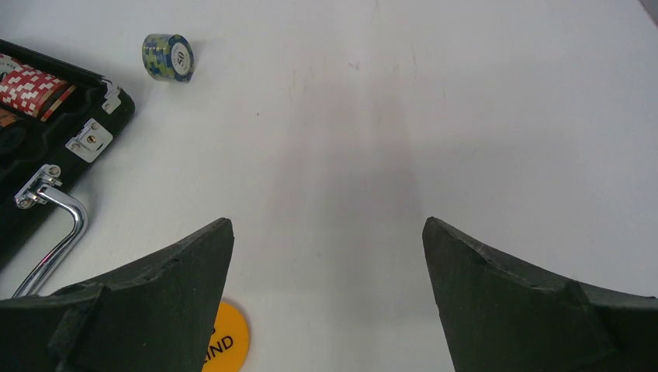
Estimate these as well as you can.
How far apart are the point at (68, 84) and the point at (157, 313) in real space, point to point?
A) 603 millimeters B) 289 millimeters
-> B) 289 millimeters
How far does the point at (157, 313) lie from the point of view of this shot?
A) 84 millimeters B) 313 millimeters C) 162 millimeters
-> A) 84 millimeters
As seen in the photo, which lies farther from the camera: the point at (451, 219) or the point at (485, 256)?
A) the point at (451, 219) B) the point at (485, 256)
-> A) the point at (451, 219)
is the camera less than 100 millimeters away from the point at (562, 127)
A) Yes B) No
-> B) No
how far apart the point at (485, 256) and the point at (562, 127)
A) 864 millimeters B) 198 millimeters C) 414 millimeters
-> B) 198 millimeters
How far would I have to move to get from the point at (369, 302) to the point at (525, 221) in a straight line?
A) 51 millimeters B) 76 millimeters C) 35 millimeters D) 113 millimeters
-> D) 113 millimeters
